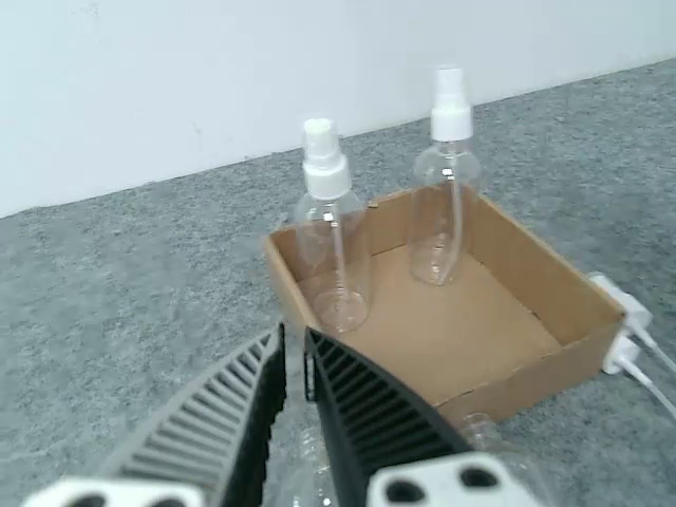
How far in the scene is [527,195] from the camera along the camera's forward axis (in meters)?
0.481

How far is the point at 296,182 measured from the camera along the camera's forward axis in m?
0.541

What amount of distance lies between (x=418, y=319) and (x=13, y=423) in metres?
0.299

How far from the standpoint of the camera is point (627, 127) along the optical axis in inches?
22.00

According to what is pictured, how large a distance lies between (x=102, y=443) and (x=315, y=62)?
45.6cm

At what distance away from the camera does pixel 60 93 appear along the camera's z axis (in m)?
0.501

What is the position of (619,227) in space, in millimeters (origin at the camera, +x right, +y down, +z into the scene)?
(255, -28, 433)

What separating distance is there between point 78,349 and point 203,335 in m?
0.098

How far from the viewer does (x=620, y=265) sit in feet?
1.316

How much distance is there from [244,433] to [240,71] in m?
0.530

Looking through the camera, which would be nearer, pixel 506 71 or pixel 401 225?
pixel 401 225

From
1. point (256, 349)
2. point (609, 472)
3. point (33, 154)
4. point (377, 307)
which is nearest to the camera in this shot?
point (256, 349)

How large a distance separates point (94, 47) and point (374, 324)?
401 mm

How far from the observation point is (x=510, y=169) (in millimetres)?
514

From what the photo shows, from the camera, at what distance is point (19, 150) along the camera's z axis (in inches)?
20.43

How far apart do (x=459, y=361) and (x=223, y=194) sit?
320 millimetres

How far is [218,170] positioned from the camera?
22.28 inches

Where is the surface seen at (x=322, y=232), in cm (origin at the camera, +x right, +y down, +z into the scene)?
(-1.0, -1.6, 30.2)

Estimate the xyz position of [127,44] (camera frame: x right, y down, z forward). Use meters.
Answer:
(-0.218, -0.221, 0.495)

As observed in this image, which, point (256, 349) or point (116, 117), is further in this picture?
point (116, 117)

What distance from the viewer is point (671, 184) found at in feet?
1.559

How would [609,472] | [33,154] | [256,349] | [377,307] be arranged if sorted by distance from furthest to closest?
[33,154], [377,307], [609,472], [256,349]

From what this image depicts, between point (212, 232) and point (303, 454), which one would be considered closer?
point (303, 454)
